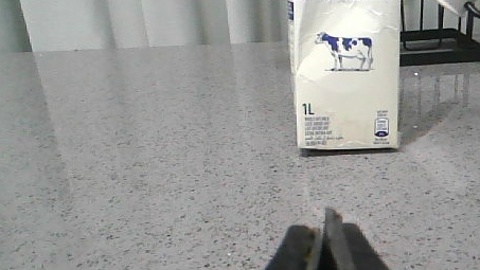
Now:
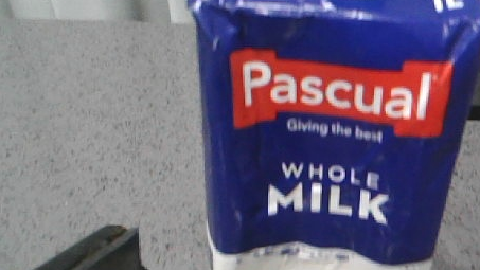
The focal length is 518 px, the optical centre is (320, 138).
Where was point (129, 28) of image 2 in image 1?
[201, 48]
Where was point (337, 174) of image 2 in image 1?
out of view
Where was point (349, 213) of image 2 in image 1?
out of view
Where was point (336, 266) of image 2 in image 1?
[353, 3]
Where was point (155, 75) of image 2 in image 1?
[224, 62]
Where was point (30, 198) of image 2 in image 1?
[157, 104]
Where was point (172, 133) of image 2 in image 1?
[242, 80]
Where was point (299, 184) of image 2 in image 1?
out of view
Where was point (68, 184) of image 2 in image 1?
[179, 99]
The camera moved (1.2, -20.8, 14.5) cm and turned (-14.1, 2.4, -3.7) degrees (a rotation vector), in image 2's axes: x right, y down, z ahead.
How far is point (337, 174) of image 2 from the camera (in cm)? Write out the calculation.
Same point in image 1: out of view, so can't triangulate
Depth by eye ≈ 14.4 cm
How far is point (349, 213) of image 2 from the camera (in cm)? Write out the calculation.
Same point in image 1: out of view, so can't triangulate
Depth by eye ≈ 15.1 cm
